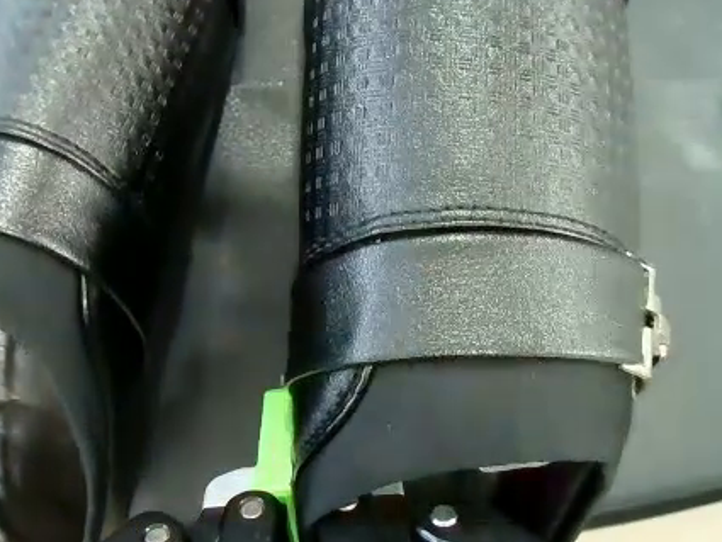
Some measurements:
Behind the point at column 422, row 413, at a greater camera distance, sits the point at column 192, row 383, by 0.11 metres.
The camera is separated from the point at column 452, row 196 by 0.10 metres.
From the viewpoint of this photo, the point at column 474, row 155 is 0.10 metres away.
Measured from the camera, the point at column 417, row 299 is 0.10 metres away.
